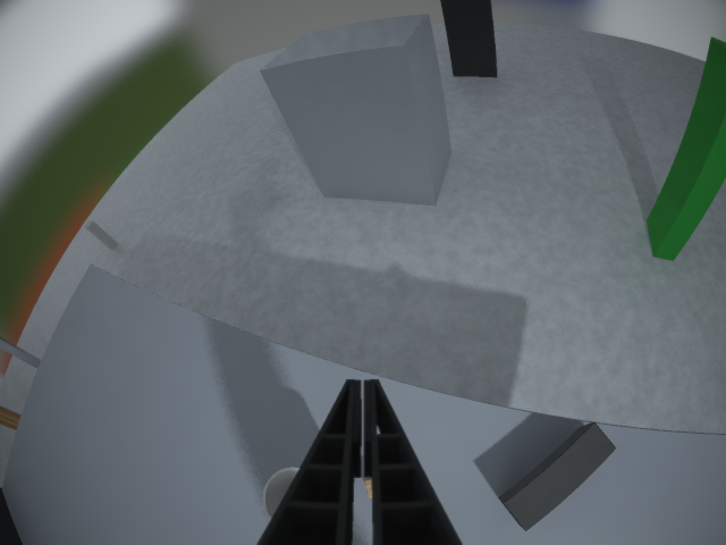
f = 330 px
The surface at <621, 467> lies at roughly 25.7 centimetres from the camera.
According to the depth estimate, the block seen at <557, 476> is 24.5 centimetres from the camera.
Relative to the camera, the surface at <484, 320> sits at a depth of 123.5 centimetres.
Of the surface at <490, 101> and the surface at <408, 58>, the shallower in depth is the surface at <408, 58>.
